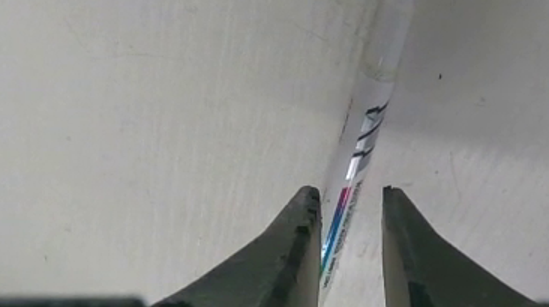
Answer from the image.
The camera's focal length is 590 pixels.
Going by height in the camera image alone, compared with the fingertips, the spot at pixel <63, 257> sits lower.
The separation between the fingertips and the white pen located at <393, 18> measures 50 millimetres.
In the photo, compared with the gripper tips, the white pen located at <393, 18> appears higher.
